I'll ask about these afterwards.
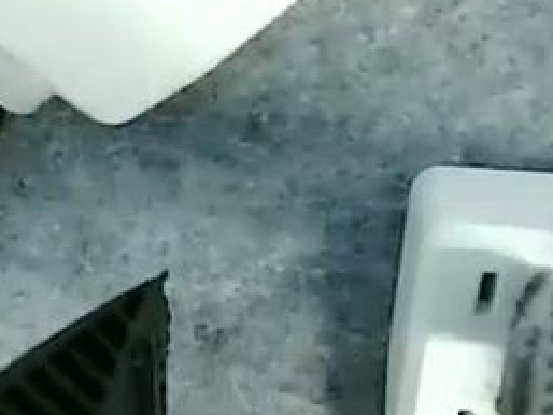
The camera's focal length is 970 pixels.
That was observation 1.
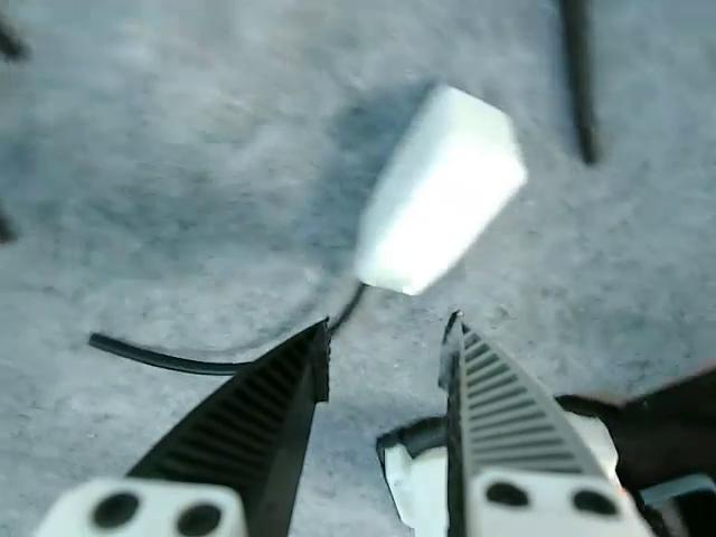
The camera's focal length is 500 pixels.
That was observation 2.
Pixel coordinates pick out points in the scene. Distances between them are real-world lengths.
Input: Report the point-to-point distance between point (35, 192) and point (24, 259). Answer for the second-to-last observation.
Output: 0.012 metres
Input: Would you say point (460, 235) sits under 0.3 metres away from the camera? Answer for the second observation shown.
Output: yes
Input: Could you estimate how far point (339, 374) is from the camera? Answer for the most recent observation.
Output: 0.240 metres
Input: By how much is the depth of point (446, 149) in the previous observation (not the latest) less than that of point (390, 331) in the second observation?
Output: 0.078 metres
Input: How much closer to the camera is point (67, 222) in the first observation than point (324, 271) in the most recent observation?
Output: 0.053 metres
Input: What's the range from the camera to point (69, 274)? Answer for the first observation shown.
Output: 0.159 metres
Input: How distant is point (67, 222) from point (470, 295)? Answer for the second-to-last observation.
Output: 0.064 metres
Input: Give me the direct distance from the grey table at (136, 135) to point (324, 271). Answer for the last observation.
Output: 0.086 metres
